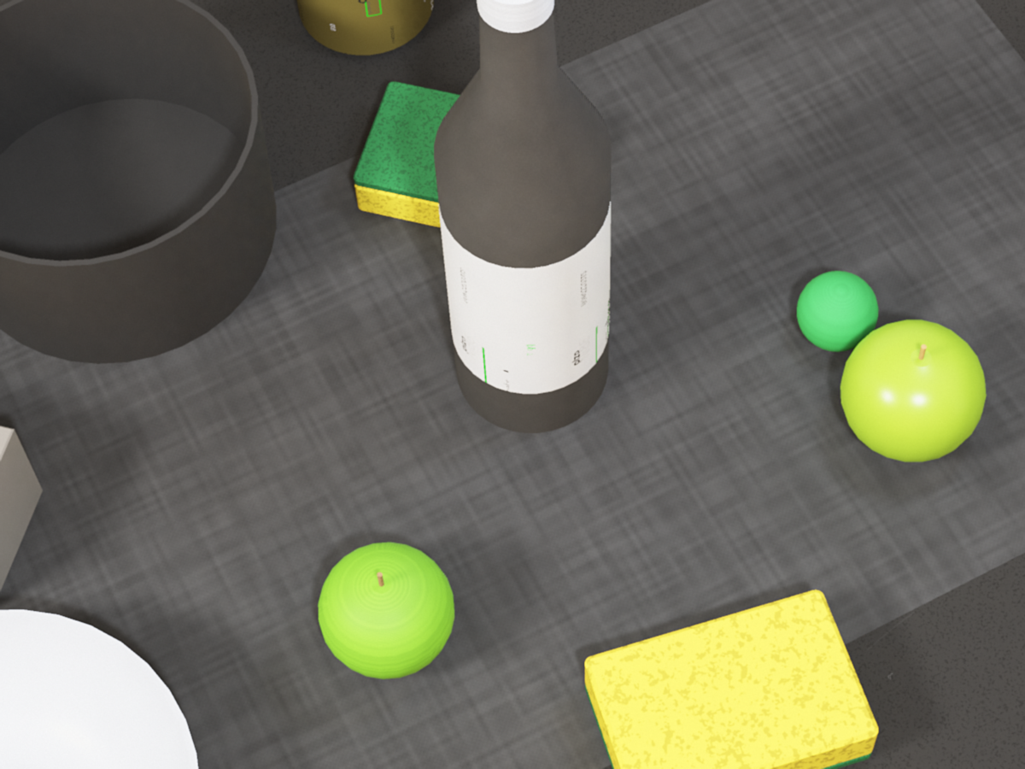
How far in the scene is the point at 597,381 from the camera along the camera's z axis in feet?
3.622

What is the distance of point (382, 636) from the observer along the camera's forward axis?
1008 millimetres

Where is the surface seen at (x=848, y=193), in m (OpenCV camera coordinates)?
(0.174, -0.099, 1.177)

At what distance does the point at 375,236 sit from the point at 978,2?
35.6 centimetres

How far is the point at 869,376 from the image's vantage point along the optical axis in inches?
41.72

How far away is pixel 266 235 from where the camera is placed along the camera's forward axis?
1153 millimetres

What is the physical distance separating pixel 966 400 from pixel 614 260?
204 millimetres

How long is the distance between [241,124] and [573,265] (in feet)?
0.877

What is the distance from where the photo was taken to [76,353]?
113.2 centimetres

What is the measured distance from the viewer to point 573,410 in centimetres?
110.5

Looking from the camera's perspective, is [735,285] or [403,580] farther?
[735,285]

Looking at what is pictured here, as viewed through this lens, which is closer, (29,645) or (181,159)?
(29,645)

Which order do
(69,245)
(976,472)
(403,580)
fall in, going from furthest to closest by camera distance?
(69,245)
(976,472)
(403,580)

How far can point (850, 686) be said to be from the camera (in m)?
1.009

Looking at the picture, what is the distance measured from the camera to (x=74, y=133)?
1206 millimetres

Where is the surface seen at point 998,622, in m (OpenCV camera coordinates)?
(0.226, 0.111, 1.056)

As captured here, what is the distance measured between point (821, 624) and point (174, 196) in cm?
40.9

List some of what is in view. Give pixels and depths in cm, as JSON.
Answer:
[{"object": "sponge", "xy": [735, 694], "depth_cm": 100.9}]
